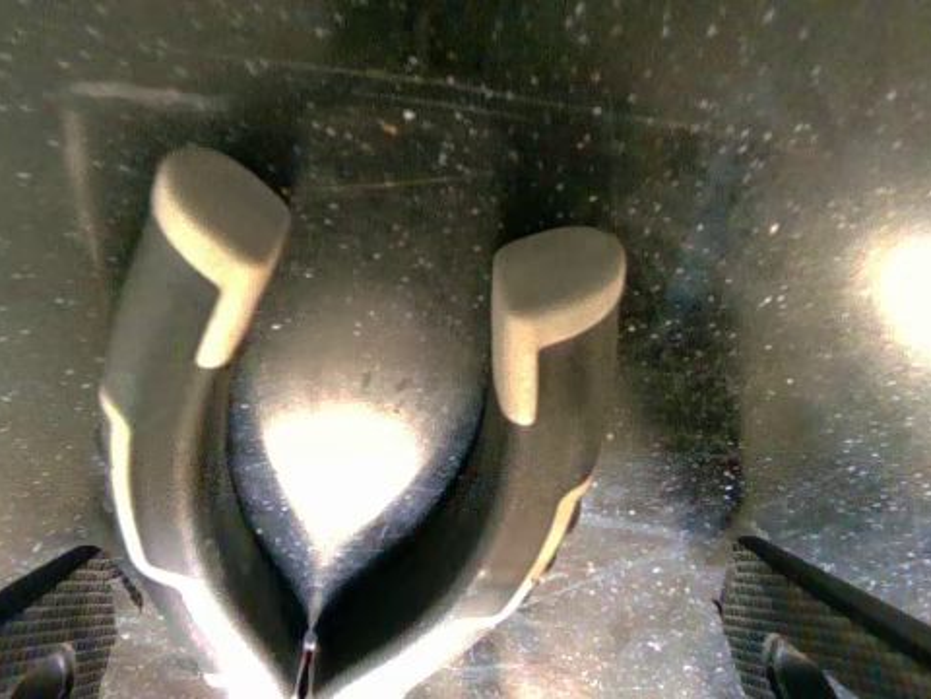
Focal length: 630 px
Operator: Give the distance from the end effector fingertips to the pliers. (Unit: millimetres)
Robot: 11 millimetres in a straight line.
